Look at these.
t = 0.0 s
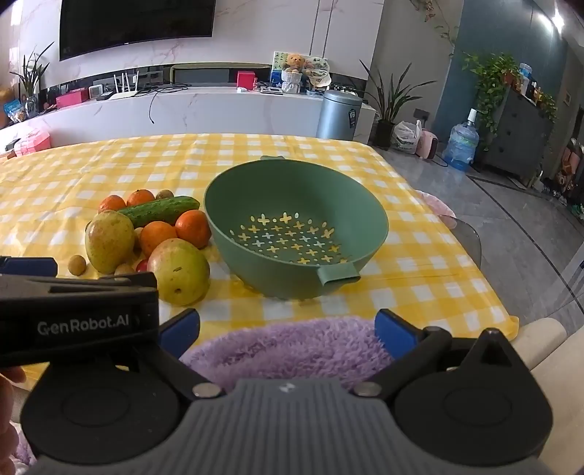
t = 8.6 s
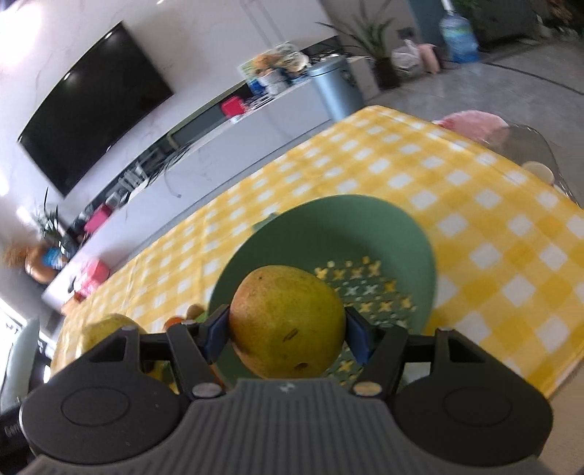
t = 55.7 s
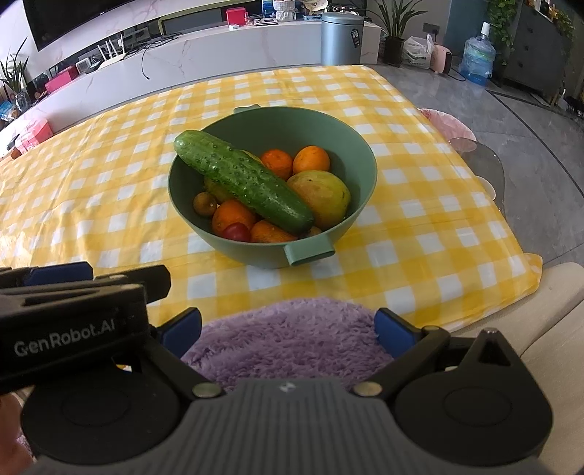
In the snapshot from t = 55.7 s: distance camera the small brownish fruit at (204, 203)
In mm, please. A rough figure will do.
about 265mm
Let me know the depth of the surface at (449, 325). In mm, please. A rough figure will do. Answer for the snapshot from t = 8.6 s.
about 199mm
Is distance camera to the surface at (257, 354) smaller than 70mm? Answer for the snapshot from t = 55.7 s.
nope
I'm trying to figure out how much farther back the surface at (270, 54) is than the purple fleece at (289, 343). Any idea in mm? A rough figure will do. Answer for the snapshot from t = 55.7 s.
about 1276mm
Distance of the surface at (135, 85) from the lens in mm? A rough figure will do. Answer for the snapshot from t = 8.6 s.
about 1351mm
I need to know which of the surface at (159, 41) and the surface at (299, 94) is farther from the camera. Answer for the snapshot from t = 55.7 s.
the surface at (159, 41)
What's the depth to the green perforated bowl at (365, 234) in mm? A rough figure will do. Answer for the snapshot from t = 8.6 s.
about 261mm
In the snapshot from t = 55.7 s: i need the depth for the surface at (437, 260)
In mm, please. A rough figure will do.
about 267mm
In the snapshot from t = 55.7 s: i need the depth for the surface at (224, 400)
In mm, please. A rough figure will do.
about 52mm
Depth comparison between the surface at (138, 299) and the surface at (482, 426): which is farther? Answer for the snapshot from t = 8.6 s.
the surface at (138, 299)
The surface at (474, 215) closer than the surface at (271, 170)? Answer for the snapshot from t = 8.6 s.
yep
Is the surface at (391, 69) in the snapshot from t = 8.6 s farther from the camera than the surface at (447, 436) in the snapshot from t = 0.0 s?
yep
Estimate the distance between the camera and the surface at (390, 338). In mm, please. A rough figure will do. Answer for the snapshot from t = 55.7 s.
about 119mm
